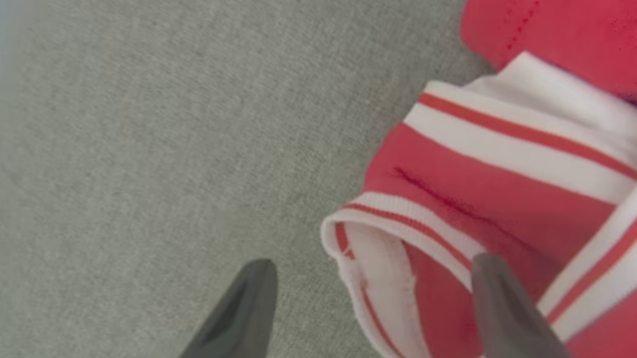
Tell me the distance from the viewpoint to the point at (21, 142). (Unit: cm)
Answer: 23.7 cm
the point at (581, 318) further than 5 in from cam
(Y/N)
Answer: N
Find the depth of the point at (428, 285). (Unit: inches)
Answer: 4.7 in
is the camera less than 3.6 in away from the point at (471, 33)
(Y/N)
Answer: N
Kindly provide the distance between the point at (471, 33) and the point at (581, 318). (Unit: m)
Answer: 0.083 m
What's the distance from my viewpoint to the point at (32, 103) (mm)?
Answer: 233 mm
